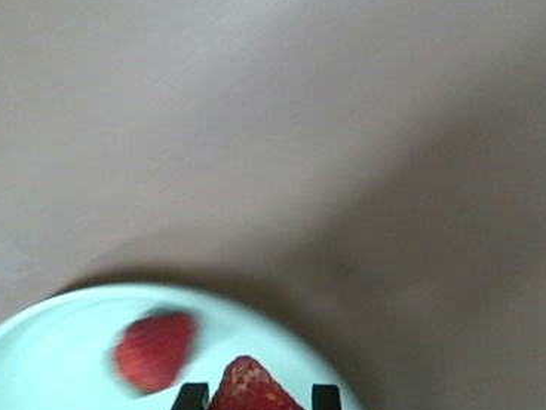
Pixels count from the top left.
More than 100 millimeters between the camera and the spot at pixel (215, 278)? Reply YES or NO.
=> YES
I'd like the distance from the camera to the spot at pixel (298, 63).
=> 222 millimeters
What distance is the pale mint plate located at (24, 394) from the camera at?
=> 273 millimeters
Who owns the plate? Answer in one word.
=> Unknown
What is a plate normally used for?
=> A plate is normally used for holding or serving food.
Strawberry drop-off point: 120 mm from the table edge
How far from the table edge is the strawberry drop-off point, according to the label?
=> The strawberry drop-off point is 120 mm from the table edge.
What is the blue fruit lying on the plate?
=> It's red, not blue: a strawberry.
